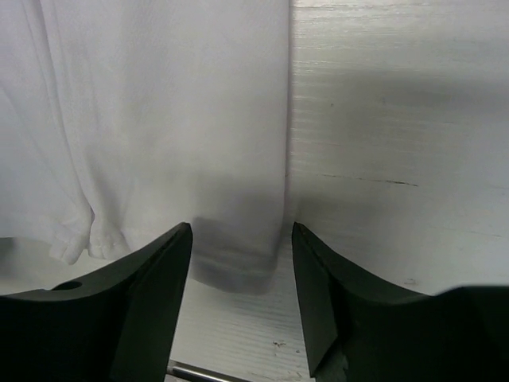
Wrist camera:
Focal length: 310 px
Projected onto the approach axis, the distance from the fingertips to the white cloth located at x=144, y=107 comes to 3.9 centimeters.
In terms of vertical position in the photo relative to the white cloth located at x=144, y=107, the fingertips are further down.
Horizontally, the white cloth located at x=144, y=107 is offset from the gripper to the left.
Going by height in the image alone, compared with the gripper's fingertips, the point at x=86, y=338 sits lower.
